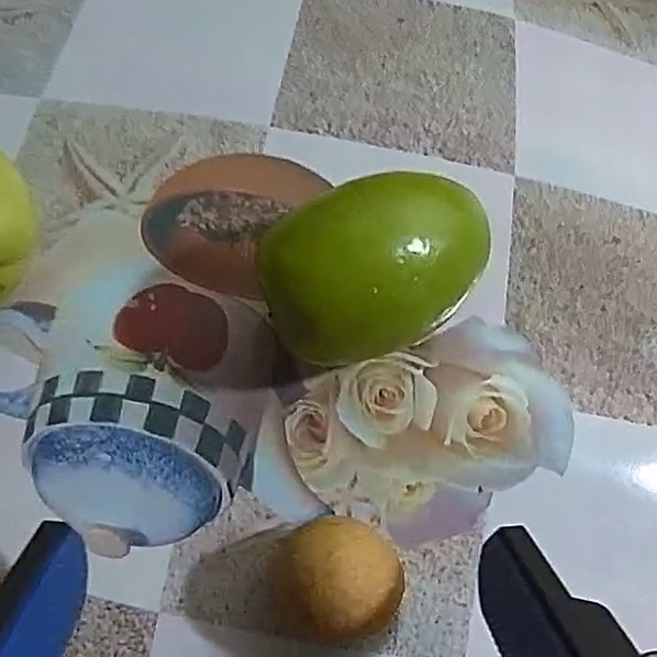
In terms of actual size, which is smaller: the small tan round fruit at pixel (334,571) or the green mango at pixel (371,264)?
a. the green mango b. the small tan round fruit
b
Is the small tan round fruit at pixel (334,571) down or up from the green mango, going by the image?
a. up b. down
b
